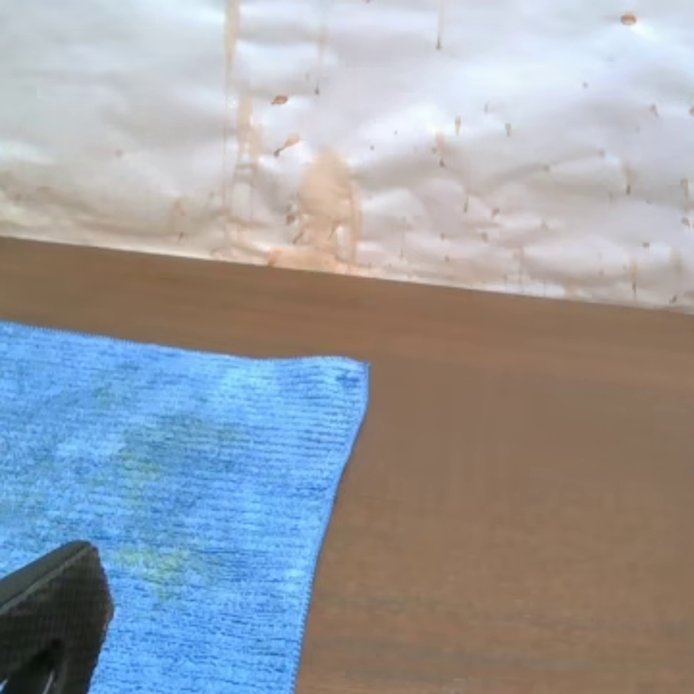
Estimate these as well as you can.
Input: Where is the cloth at (x=80, y=480) left-right relative to the gripper fingers, and how far? Report lengths in cm.
Output: left: 18.6 centimetres
Input: Along the tool's pointing axis, how far past the tip is the cloth at (x=80, y=480)? Report lengths in cm.
Output: 19.2 centimetres
